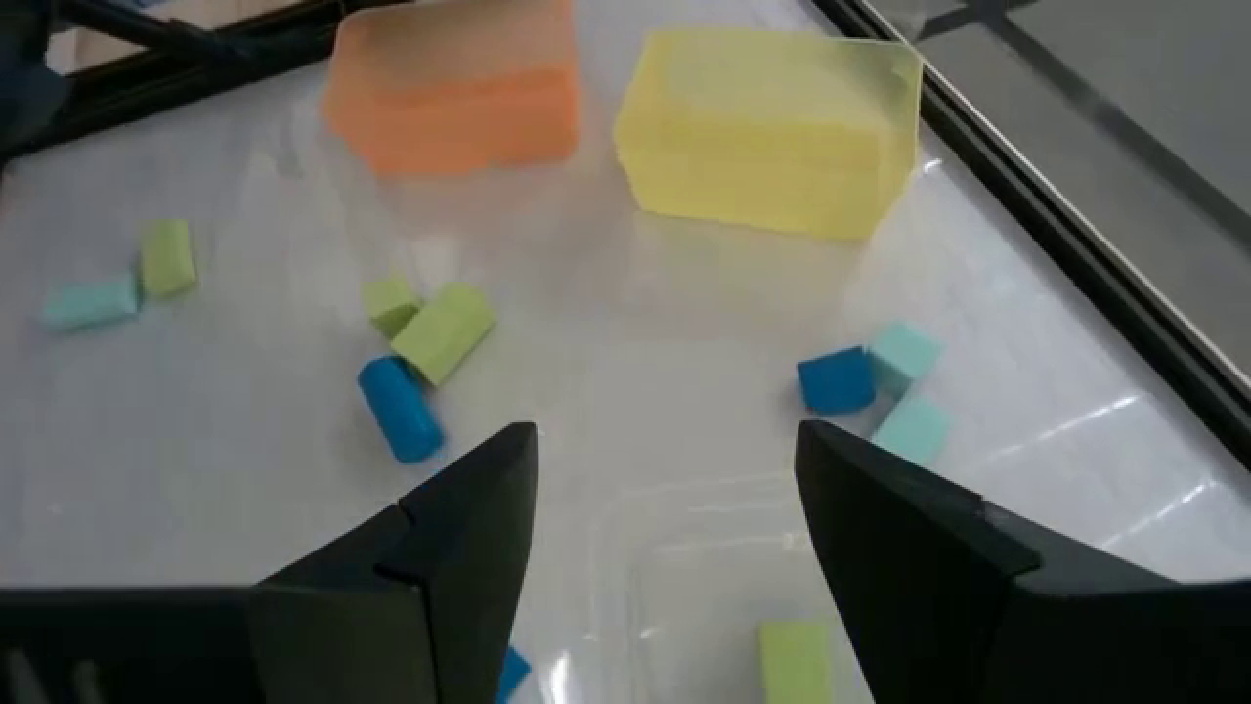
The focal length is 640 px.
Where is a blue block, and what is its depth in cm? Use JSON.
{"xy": [388, 388], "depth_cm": 37.7}
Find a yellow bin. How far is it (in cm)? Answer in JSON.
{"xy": [767, 130], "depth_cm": 47.9}
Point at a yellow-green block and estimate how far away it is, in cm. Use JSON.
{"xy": [440, 335], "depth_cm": 39.3}
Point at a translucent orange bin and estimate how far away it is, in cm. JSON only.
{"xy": [454, 71], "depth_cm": 53.4}
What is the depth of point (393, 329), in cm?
41.6
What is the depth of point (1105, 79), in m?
1.670
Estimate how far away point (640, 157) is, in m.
0.412
